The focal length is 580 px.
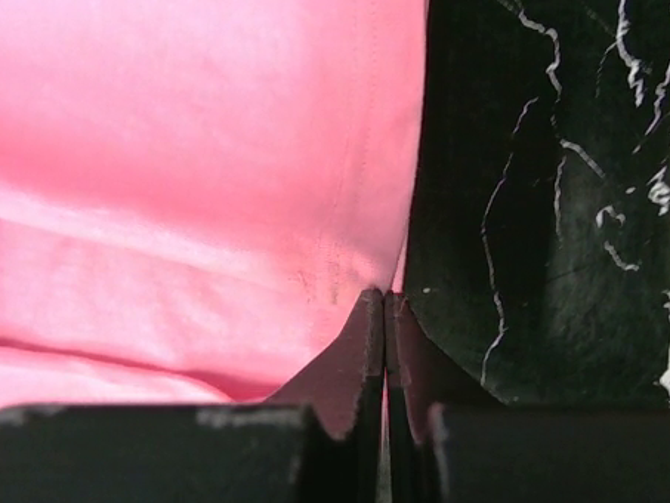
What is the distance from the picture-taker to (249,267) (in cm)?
19.2

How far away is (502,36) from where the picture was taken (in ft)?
0.566

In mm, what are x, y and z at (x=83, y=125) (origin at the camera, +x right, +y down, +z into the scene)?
(-83, -42, 197)

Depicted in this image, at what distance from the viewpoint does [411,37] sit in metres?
0.167

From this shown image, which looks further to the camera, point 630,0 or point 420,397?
point 630,0

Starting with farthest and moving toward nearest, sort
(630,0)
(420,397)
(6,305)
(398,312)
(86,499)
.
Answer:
(6,305) → (630,0) → (398,312) → (420,397) → (86,499)

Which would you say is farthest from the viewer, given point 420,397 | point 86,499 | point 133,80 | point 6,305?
point 6,305

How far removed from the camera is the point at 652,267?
176 millimetres

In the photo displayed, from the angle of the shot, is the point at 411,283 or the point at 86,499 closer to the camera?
the point at 86,499

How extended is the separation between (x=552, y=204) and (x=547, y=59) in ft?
0.148

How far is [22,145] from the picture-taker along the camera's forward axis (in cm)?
20.2

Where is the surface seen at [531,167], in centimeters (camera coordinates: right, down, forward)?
(6.3, -2.7, 17.8)

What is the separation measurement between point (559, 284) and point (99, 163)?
0.157 meters

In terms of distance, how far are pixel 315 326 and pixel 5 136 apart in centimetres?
12.2

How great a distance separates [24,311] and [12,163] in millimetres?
55

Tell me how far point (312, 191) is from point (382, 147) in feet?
0.087

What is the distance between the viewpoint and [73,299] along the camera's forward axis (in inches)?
8.57

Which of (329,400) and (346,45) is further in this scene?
(346,45)

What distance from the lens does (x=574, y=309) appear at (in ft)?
0.605

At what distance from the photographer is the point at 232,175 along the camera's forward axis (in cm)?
19.0

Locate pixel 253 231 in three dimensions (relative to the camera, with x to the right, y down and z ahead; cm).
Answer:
(-2.6, -0.7, 18.9)

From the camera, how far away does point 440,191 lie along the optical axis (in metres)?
0.186

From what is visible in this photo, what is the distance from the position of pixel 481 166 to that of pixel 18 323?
0.176 metres
